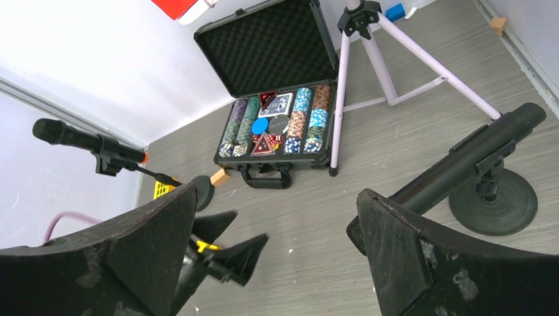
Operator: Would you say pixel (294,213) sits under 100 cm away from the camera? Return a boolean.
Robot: true
